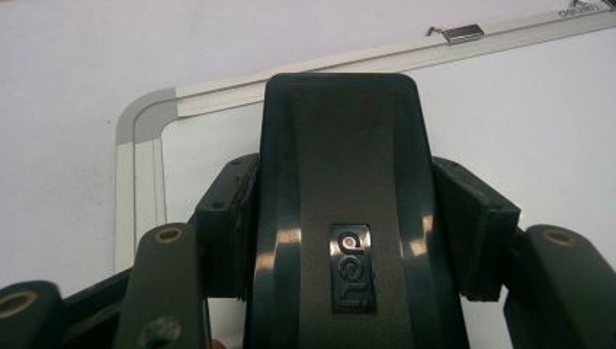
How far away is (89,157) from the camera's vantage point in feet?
0.448

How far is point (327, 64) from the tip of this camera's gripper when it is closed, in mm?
61

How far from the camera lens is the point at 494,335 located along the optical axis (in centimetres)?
9.9

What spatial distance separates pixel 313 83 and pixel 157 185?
0.069 metres

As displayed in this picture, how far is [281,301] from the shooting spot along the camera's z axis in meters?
0.071

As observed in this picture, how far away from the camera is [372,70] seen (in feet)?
0.466

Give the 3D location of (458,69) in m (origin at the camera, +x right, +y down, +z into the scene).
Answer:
(0.069, -0.049, 0.145)

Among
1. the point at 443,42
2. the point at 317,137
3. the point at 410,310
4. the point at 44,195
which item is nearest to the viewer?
the point at 410,310

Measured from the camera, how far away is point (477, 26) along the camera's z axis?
0.499 feet

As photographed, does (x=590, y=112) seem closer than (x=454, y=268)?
No

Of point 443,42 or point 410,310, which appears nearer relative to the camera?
point 410,310

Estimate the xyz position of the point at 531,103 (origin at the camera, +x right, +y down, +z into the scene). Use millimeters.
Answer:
(98, -31, 138)

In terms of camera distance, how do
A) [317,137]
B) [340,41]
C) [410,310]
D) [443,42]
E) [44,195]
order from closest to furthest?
[410,310] < [317,137] < [44,195] < [443,42] < [340,41]

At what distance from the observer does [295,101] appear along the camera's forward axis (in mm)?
97

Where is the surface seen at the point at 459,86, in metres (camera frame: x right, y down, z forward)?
(0.068, -0.040, 0.141)

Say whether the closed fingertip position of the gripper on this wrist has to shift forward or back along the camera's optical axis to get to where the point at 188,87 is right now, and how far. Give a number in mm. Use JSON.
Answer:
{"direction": "forward", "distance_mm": 26}

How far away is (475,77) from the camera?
0.470ft

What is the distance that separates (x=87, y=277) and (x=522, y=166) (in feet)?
0.556

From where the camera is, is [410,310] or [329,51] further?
[329,51]

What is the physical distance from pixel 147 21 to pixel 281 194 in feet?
0.529

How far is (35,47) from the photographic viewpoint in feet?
0.565

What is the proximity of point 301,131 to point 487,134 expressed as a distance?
0.086m

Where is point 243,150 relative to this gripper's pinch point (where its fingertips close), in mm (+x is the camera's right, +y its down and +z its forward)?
(-36, -12, 16)

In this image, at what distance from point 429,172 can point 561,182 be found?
0.073m

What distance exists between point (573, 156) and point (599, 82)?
4.6 cm

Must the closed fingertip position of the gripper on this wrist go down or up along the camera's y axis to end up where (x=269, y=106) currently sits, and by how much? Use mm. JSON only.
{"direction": "up", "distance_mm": 23}

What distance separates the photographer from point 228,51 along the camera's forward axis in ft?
0.551
